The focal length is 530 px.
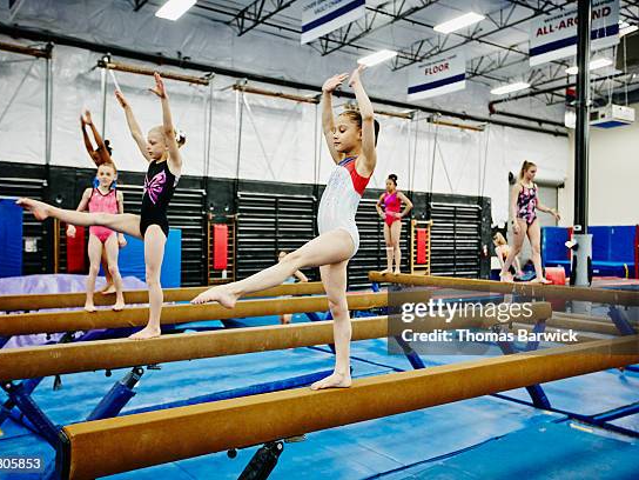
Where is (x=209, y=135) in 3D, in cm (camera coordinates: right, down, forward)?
(-246, -233, 1195)

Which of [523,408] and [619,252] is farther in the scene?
[619,252]

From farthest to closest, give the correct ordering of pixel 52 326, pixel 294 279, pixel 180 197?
pixel 180 197, pixel 294 279, pixel 52 326

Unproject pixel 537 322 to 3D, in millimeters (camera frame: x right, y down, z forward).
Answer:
(2252, 855, 5477)

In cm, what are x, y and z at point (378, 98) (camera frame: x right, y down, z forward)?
(163, -388, 1458)

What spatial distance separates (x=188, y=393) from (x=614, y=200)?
17665mm

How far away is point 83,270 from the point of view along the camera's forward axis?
992 cm

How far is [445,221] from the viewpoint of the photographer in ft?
52.0

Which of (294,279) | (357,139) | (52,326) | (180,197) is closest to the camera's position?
(357,139)

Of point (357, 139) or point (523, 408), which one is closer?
point (357, 139)

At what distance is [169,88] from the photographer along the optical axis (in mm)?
11475

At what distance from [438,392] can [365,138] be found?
128cm

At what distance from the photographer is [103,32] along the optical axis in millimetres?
10701

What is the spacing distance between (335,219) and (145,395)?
11.3ft

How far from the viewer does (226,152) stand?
1216 centimetres

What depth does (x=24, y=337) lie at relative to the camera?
5.92m

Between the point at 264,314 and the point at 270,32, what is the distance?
32.0 ft

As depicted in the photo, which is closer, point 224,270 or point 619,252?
point 224,270

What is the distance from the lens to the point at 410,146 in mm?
15272

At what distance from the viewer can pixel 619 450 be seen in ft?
12.2

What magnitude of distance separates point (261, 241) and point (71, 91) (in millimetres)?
5031

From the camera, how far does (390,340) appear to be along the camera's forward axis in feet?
23.0

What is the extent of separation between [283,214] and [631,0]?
907 cm
